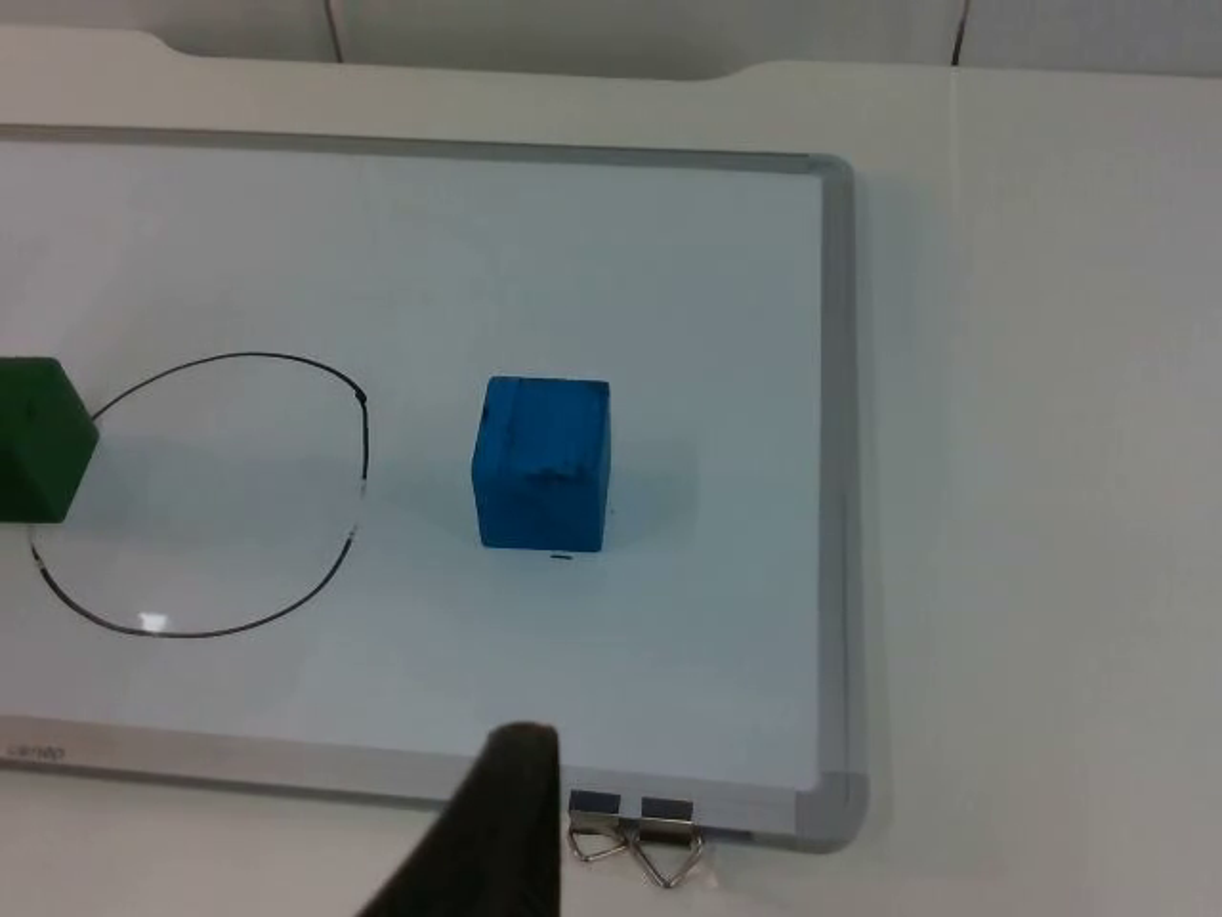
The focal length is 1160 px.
### Estimate depth: the blue cube seen at (543, 463). No need to be exact. Don't use digits.
Forty-four centimetres.

### Width across the blue cube seen at (543, 463), please. No need to be exact. Don't use digits.
Five centimetres.

### Calculate the distance from the blue cube seen at (543, 463) to the green cube seen at (39, 442). No need to be exact. Don't use digits.
Twenty-one centimetres.

